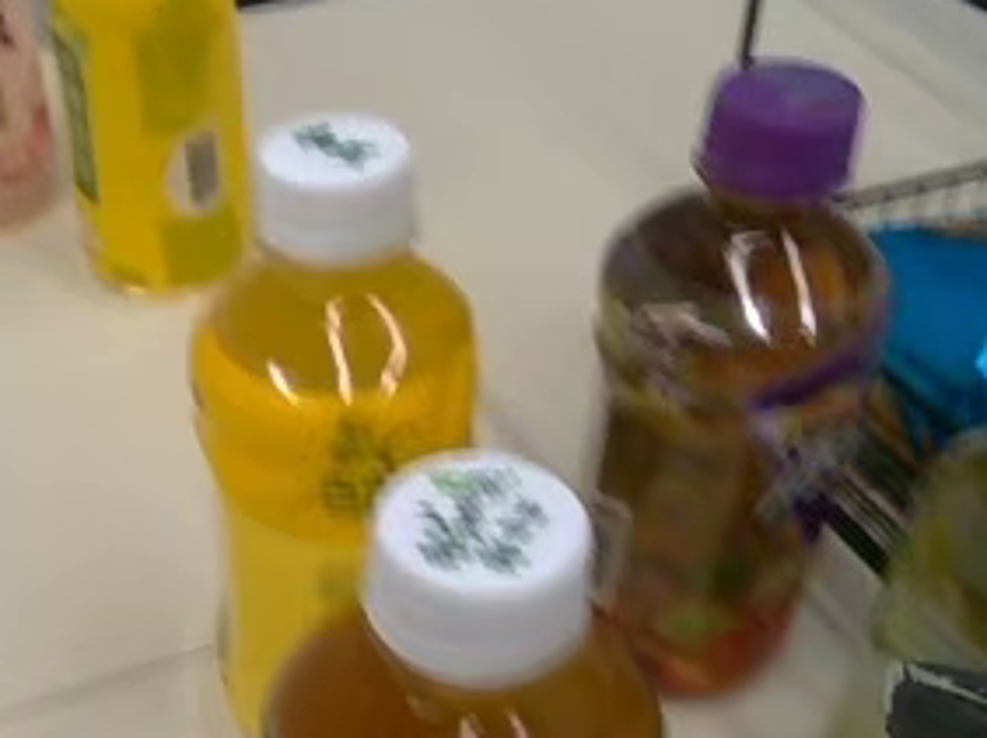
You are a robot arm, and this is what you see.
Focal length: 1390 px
<question>whats closer to the camera the yellow juice bottle @ (145, 40) or the purple-capped bottle @ (743, 295)</question>
<answer>the purple-capped bottle</answer>
<question>I'd like to know the width of the white cap @ (481, 554). No need to be exact. Say it as you would aloud.</question>
<answer>twenty-nine millimetres</answer>
<question>Estimate the purple-capped bottle @ (743, 295)'s real width, not how big it looks in the image. No need to be exact. Say it as you would aloud.</question>
<answer>fifty-five millimetres</answer>
